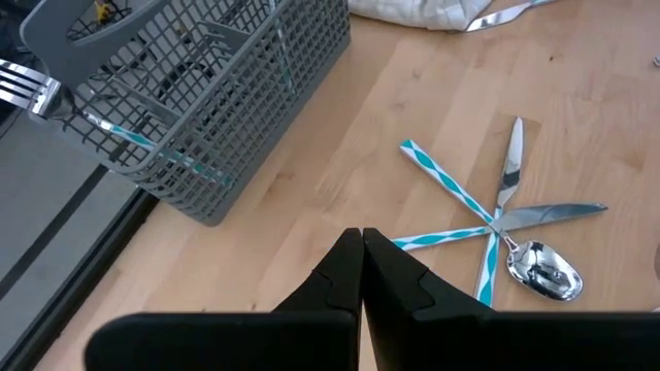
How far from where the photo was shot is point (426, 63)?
40.9 centimetres

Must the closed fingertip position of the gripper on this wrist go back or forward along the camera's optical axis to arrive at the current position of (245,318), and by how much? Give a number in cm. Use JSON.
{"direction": "back", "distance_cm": 7.5}

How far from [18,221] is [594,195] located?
199.6 centimetres

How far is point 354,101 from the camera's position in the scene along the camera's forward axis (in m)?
0.401

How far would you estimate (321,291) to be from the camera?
65mm

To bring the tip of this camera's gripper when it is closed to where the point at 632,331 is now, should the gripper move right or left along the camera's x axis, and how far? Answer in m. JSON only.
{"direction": "right", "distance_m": 0.021}

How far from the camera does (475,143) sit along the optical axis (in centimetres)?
35.1

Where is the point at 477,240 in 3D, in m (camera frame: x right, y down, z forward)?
(0.134, 0.047, 0.306)

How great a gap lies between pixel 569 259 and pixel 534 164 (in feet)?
0.314

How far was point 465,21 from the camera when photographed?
408 mm

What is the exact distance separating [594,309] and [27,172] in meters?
2.110

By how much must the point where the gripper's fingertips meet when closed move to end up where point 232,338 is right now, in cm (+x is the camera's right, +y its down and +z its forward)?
(-2.1, -0.3, -7.5)

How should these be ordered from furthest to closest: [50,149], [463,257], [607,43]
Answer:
[50,149], [607,43], [463,257]

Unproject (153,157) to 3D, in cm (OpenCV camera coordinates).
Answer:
(-13.3, -2.4, 24.7)

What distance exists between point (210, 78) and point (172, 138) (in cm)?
13.8

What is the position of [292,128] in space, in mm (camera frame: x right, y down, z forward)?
(-48, -72, 399)

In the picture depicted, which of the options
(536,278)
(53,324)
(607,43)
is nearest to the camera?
(536,278)

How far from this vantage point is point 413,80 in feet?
1.314

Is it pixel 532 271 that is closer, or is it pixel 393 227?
pixel 532 271

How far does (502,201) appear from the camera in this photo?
1.040 ft

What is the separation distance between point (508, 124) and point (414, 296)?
351 millimetres

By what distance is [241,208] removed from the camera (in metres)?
0.362

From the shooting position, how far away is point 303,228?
341mm

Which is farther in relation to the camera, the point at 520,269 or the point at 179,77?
the point at 179,77

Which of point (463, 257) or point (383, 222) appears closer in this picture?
point (463, 257)

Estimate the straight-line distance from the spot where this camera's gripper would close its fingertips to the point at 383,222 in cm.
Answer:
22.4

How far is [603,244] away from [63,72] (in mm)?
461
